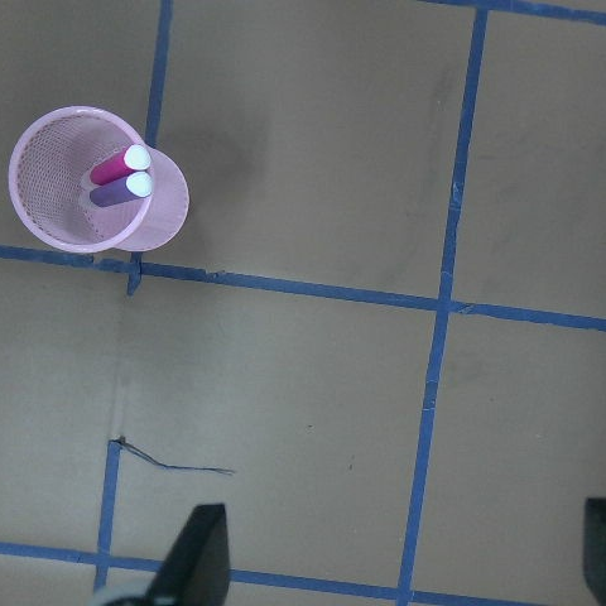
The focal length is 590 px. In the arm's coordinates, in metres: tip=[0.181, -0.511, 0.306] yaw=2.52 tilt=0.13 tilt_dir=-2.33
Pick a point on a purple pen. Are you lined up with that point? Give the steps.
Purple pen: at (111, 195)
Where the gripper would land: (369, 381)
Error right in the image ≈ -0.164 m
Error up in the image ≈ 0.134 m
Image right, in the arm's axes = (cos(yaw), sin(yaw)) = (cos(2.52), sin(2.52)) = (-0.813, 0.582)
Image up, in the arm's axes = (-sin(yaw), cos(yaw)) = (-0.582, -0.813)
Move = error right · image right + error up · image up = -0.164 · (-0.813, 0.582) + 0.134 · (-0.582, -0.813) = (0.055, -0.204) m
New position = tip + move = (0.181, -0.511) + (0.055, -0.204) = (0.236, -0.715) m
Length of the move = √(0.055² + (-0.204)²) = 0.211 m
Lined up (within 0.02 m)? 0.211 ≥ 0.02, so no
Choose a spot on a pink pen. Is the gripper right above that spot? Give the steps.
Pink pen: at (114, 166)
Where the gripper would land: (369, 381)
Error right in the image ≈ -0.159 m
Error up in the image ≈ 0.150 m
Image right, in the arm's axes = (cos(yaw), sin(yaw)) = (cos(2.52), sin(2.52)) = (-0.813, 0.582)
Image up, in the arm's axes = (-sin(yaw), cos(yaw)) = (-0.582, -0.813)
Move = error right · image right + error up · image up = -0.159 · (-0.813, 0.582) + 0.150 · (-0.582, -0.813) = (0.042, -0.214) m
New position = tip + move = (0.181, -0.511) + (0.042, -0.214) = (0.223, -0.725) m
Length of the move = √(0.042² + (-0.214)²) = 0.218 m
Lined up (within 0.02 m)? 0.218 ≥ 0.02, so no
